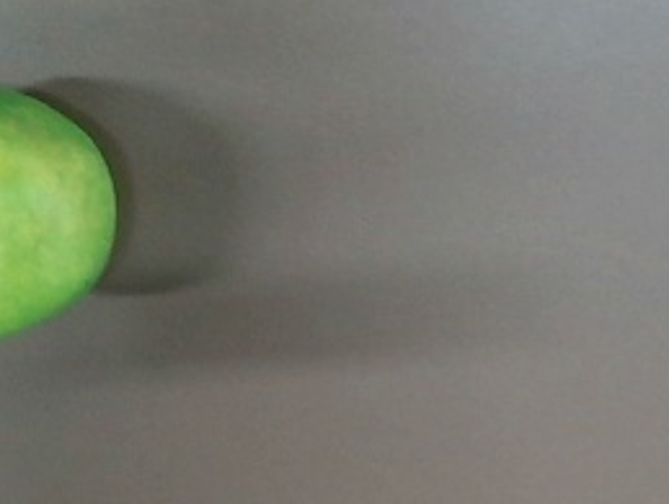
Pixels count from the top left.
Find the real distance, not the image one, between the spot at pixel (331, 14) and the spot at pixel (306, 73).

Approx. 2.2 cm

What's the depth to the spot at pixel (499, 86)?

Approx. 34.9 cm

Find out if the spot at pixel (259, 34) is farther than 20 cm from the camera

Yes

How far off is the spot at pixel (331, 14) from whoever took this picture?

Approx. 34.7 cm

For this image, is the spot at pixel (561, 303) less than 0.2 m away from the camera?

No

